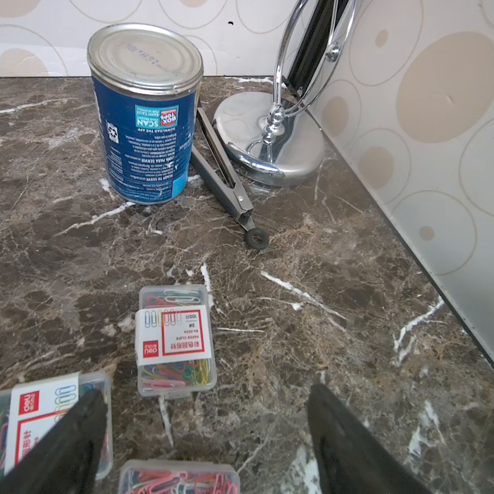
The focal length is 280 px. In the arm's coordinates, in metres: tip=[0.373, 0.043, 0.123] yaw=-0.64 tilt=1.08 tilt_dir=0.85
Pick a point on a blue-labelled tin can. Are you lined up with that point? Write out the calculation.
Blue-labelled tin can: pixel (143, 60)
Where the gripper would land if lowered straight down: (183, 427)
Gap right in the picture ≈ -0.051 m
Gap up in the picture ≈ 0.204 m
Picture right, in the arm's axes = (cos(yaw), sin(yaw)) = (cos(-0.64), sin(-0.64)) = (0.802, -0.597)
Picture up, in the arm's axes = (-sin(yaw), cos(yaw)) = (0.597, 0.802)
Move = gap right × picture right + gap up × picture up = -0.051 × (0.802, -0.597) + 0.204 × (0.597, 0.802) = (0.081, 0.194) m
Target = tip + move = (0.373, 0.043) + (0.081, 0.194) = (0.454, 0.237) m
Length of the move = √(0.081² + 0.194²) = 0.210 m
Lined up (within 0.02 m)? 0.210 ≥ 0.02, so no
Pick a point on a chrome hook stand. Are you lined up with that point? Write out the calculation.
Chrome hook stand: pixel (272, 138)
Where the gripper would land if lowered straight down: (183, 427)
Gap right in the picture ≈ 0.088 m
Gap up in the picture ≈ 0.275 m
Picture right, in the arm's axes = (cos(yaw), sin(yaw)) = (cos(-0.64), sin(-0.64)) = (0.802, -0.597)
Picture up, in the arm's axes = (-sin(yaw), cos(yaw)) = (0.597, 0.802)
Move = gap right × picture right + gap up × picture up = 0.088 × (0.802, -0.597) + 0.275 × (0.597, 0.802) = (0.235, 0.168) m
Target = tip + move = (0.373, 0.043) + (0.235, 0.168) = (0.608, 0.211) m
Length of the move = √(0.235² + 0.168²) = 0.289 m
Lined up (within 0.02 m)? 0.289 ≥ 0.02, so no
